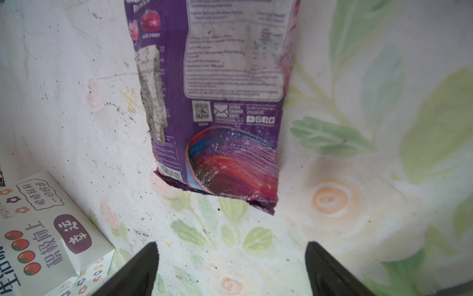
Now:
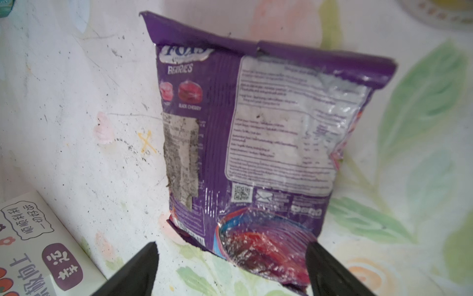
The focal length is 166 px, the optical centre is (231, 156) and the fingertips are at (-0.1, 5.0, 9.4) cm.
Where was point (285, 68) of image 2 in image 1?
out of view
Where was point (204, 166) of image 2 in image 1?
[167, 91]
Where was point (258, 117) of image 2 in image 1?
[209, 33]
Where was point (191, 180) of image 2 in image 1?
[160, 110]
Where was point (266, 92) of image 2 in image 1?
[214, 6]
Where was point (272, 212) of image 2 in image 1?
[230, 126]
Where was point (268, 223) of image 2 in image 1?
[229, 140]
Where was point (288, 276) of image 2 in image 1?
[254, 194]
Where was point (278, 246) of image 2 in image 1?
[241, 165]
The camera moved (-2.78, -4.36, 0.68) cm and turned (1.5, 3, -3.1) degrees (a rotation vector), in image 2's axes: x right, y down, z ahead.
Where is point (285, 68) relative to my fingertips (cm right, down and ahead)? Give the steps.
Same point in image 1: out of view, so can't triangulate
Depth by eye: about 7.5 cm
Right of the camera: about 2.4 cm
Down from the camera: about -3.8 cm
From the fingertips = (right, down, depth) - fingertips = (2.4, -3.8, 7.5) - (-0.1, 5.0, 9.4) = (2.5, -8.8, -1.9) cm
If I closed now, would that point be between the fingertips? no
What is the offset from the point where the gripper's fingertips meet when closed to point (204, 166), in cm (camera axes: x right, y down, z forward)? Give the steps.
Same point in image 1: (167, 91)
Lens distortion: small
With the camera's turn undone = (167, 91) rotated by (-1.5, -3, 3.1) degrees = (161, 91)
Disparity in y = 91 - 166 = -75 px
Pixels from centre = 91 - 156 = -65 px
Depth = (focal length * move down - pixels from centre * move ahead) / disparity = (166 * (-4.36) - (-65) * 0.68) / (-75) = (-723.76 - (-44.2)) / (-75) = -679.56 / (-75) = 9.1 cm
Right of the camera = (x - centre x) * depth / focal length = (204 - 231) * 9.1 / 166 = -1.5 cm
Down from the camera = (y - centre y) * depth / focal length = (166 - 156) * 9.1 / 166 = 0.5 cm
From the fingertips = (right, down, depth) - fingertips = (-1.5, 0.5, 9.1) - (-0.1, 5.0, 9.4) = (-1.4, -4.5, -0.3) cm
If I closed now, would that point be between the fingertips? no
